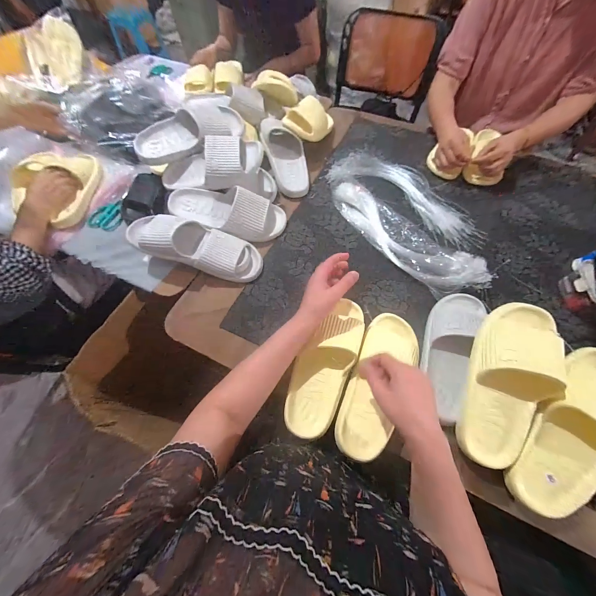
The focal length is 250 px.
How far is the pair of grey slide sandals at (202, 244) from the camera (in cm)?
54.6
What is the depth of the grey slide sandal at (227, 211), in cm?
59.3
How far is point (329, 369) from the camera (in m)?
0.424
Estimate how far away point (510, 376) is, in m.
0.345
